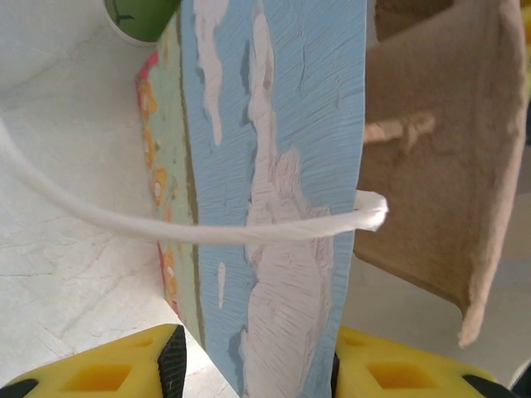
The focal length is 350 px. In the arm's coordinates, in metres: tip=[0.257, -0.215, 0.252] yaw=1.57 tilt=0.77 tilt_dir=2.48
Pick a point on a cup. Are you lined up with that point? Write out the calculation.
Cup: at (140, 17)
Where the gripper would land if lowered vertically: (106, 283)
Error right in the picture ~ 0.008 m
Error up in the picture ~ 0.213 m
Picture right, in the arm's axes = (cos(yaw), sin(yaw)) = (cos(1.57), sin(1.57)) = (0.001, 1.000)
Picture up, in the arm's axes = (-sin(yaw), cos(yaw)) = (-1.000, 0.001)
Move = error right * picture right + error up * picture up = 0.008 * (0.001, 1.000) + 0.213 * (-1.000, 0.001) = (-0.213, 0.008) m
Target = tip + move = (0.257, -0.215) + (-0.213, 0.008) = (0.044, -0.207) m
Distance to move = sqrt((-0.213)**2 + 0.008**2) = 0.213 m
Lined up (within 0.02 m)? 0.213 >= 0.02, so no
